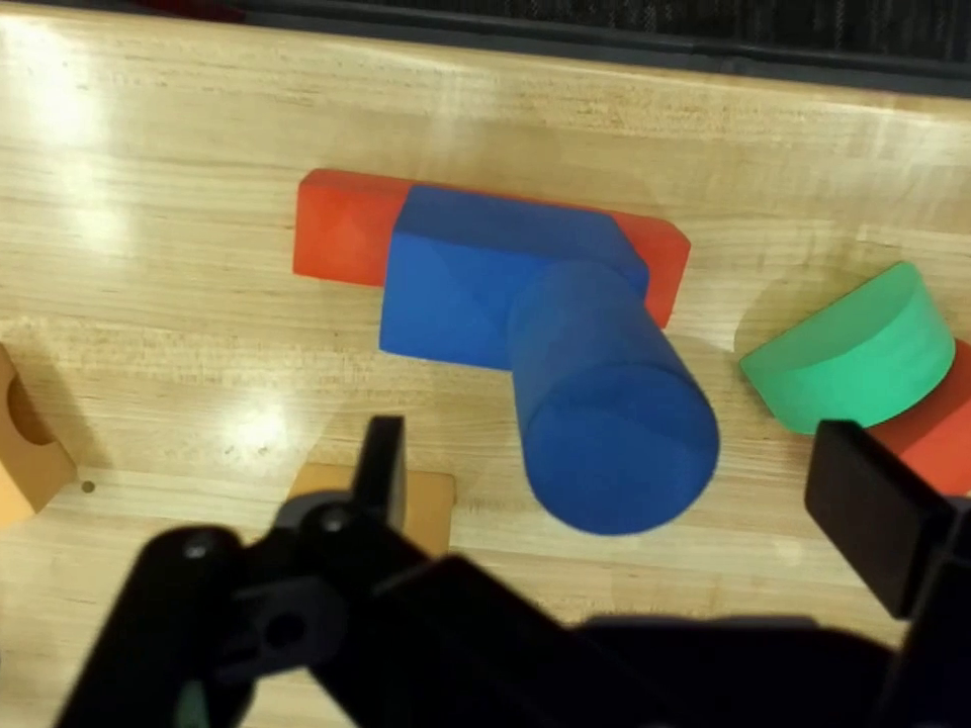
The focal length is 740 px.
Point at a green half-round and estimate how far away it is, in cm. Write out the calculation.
Position in the image: (857, 362)
Endpoints: (823, 309), (889, 418)
Size in the image = √((889 - 823)² + (418 - 309)²) = 127 px
True size ≈ 5.2 cm
Depth = focal length · true size / size in the image = 740 · 5.2 / 127 = 30.3 cm
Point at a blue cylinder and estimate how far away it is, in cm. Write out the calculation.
Position in the image: (618, 428)
Endpoints: (523, 450), (674, 352)
Size in the image = √((674 - 523)² + (450 - 352)²) = 180 px
True size ≈ 3.6 cm
Depth = focal length · true size / size in the image = 740 · 3.6 / 180 = 14.8 cm
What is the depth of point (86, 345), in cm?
34.4
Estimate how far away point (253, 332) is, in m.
0.339
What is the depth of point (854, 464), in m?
0.141
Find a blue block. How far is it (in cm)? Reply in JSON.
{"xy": [478, 244], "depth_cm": 20.8}
